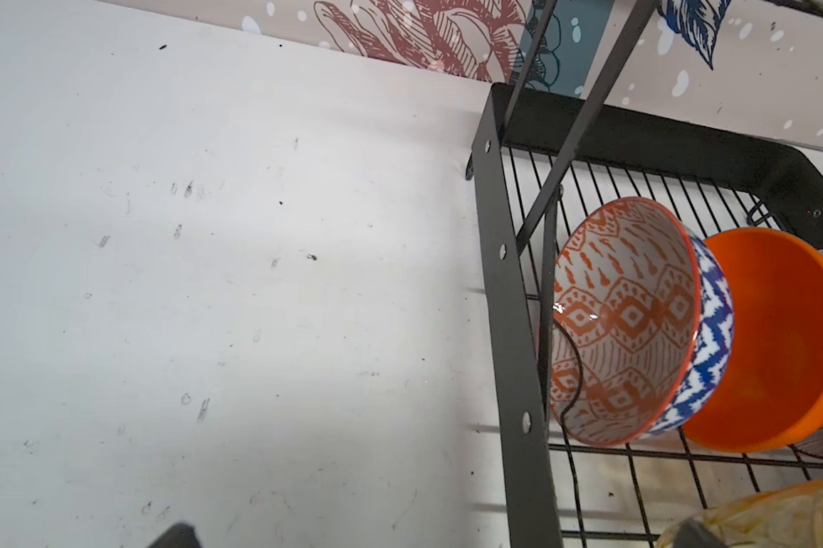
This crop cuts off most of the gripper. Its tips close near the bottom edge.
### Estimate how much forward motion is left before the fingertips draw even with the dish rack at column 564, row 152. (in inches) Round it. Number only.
6

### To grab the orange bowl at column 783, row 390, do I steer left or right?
right

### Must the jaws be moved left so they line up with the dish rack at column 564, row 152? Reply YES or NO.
NO.

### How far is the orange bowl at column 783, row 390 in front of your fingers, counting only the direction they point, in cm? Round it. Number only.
12

